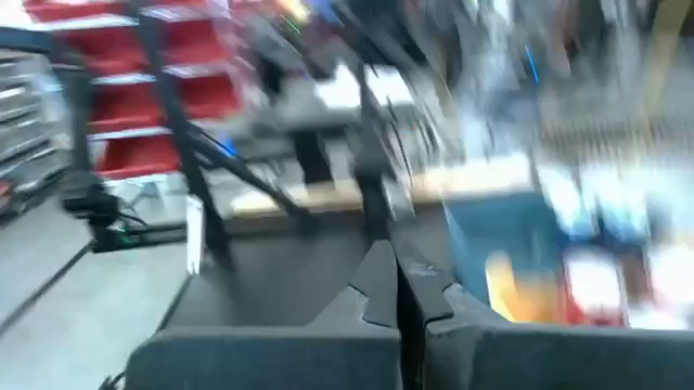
The dark table at [272, 260] and the blue bin at [504, 232] are 17.3 inches apart.
In the comparison between point [345, 63] and the dark table at [272, 260], the closer to the camera is point [345, 63].
Between point [408, 308] and the blue bin at [504, 232], the lens is nearest to point [408, 308].
Point [17, 238] and point [489, 241] differ in depth, and the closer of them is point [489, 241].
The range from the camera to point [187, 47] is 102.6 inches.
In camera coordinates, point [142, 185] has a depth of 122.9 inches.
Point [48, 177] has a depth from the camera of 126.9 inches.
